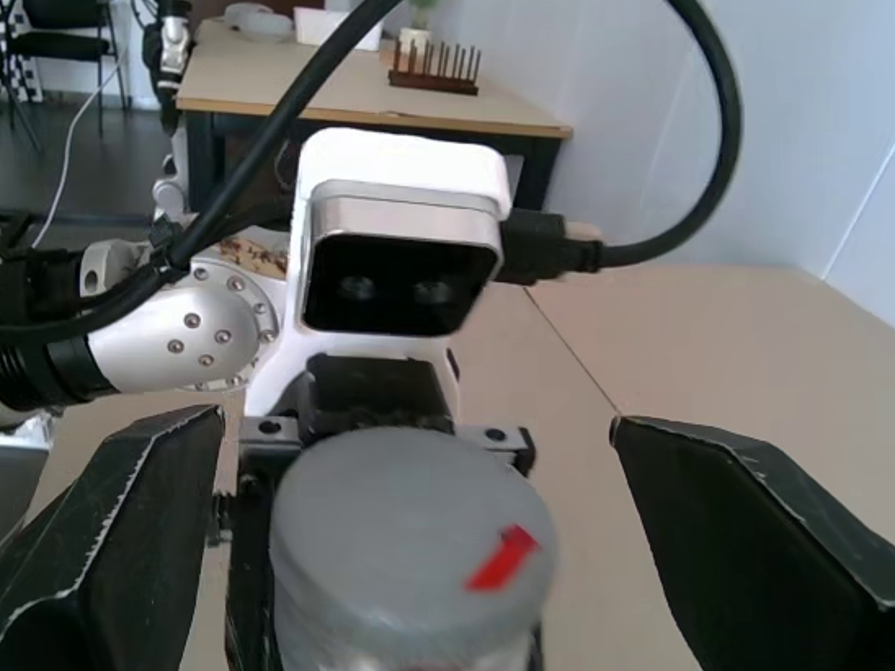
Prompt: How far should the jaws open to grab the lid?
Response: Something like 4.2 cm.

